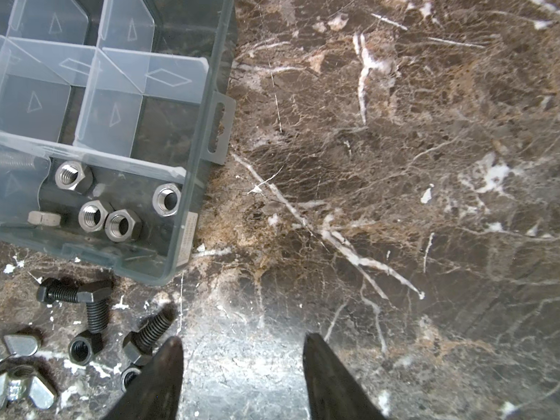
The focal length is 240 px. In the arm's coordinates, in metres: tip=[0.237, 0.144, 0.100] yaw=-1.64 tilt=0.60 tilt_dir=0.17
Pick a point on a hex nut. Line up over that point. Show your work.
Hex nut: at (72, 175)
Where the gripper would land: (261, 295)
Error right in the picture ≈ -0.162 m
Error up in the picture ≈ 0.092 m
Picture right, in the arm's axes = (cos(yaw), sin(yaw)) = (cos(-1.64), sin(-1.64)) = (-0.069, -0.998)
Picture up, in the arm's axes = (-sin(yaw), cos(yaw)) = (0.998, -0.069)
Move = error right × picture right + error up × picture up = -0.162 × (-0.069, -0.998) + 0.092 × (0.998, -0.069) = (0.103, 0.155) m
Target = tip + move = (0.237, 0.144) + (0.103, 0.155) = (0.340, 0.299) m
Length of the move = √(0.103² + 0.155²) = 0.186 m
Lined up before the move (within 0.02 m)? 0.186 ≥ 0.02, so no
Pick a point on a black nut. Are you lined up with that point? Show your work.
Black nut: at (86, 343)
Where the gripper would land: (261, 295)
Error right in the picture ≈ -0.135 m
Error up in the picture ≈ -0.034 m
Picture right, in the arm's axes = (cos(yaw), sin(yaw)) = (cos(-1.64), sin(-1.64)) = (-0.069, -0.998)
Picture up, in the arm's axes = (-sin(yaw), cos(yaw)) = (0.998, -0.069)
Move = error right × picture right + error up × picture up = -0.135 × (-0.069, -0.998) + (-0.034) × (0.998, -0.069) = (-0.025, 0.137) m
Target = tip + move = (0.237, 0.144) + (-0.025, 0.137) = (0.212, 0.281) m
Length of the move = √((-0.025)² + 0.137²) = 0.139 m
Lined up (within 0.02 m)? 0.139 ≥ 0.02, so no
